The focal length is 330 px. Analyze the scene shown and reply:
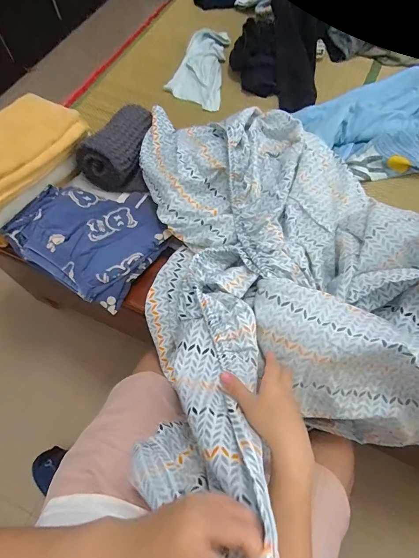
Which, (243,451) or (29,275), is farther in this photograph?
(29,275)

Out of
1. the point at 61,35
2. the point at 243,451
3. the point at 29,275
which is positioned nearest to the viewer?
the point at 243,451

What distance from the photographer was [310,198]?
1.996ft

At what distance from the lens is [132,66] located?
1009 millimetres

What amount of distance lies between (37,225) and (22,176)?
0.298 feet

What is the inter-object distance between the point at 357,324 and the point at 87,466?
40.8 centimetres

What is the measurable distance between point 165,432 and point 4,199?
1.566ft

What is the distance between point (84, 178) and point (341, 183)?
574 mm

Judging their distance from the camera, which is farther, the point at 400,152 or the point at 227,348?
the point at 400,152

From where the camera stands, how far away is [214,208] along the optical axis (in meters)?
0.627

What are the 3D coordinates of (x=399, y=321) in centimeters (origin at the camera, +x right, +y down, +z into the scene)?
(29.1, 6.4, 51.2)

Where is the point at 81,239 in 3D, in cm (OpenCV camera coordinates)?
(-24.2, -7.5, 63.4)

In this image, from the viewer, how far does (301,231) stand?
59.8 cm

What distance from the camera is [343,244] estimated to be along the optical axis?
56.8 cm

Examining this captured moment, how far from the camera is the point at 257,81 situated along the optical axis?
3.014ft

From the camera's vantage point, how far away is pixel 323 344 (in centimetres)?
45.2

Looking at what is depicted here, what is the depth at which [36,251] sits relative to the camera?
62.1cm

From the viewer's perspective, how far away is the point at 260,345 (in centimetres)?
50.3

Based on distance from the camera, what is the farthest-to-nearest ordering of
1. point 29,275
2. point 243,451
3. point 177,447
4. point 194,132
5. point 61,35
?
point 61,35 > point 29,275 > point 194,132 > point 177,447 > point 243,451

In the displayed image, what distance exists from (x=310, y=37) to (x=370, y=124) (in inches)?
11.75

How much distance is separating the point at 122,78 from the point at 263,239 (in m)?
0.766

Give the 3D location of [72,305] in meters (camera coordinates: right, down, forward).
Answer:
(-0.481, 0.092, 1.175)
